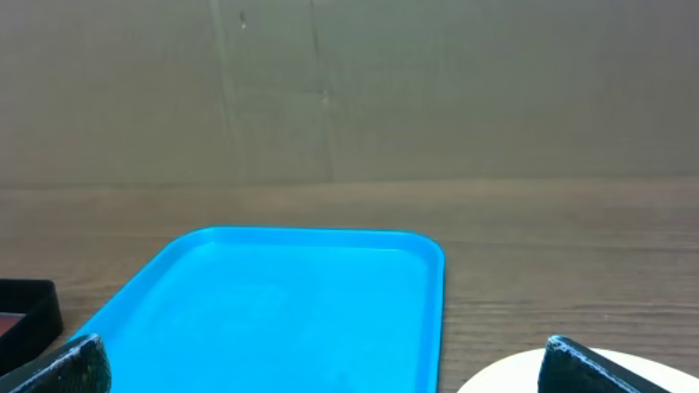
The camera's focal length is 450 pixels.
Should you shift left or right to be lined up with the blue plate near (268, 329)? Left
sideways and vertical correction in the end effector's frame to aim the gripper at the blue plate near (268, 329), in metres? Left by 0.046m, down by 0.186m
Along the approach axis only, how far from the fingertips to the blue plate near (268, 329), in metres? About 0.222m
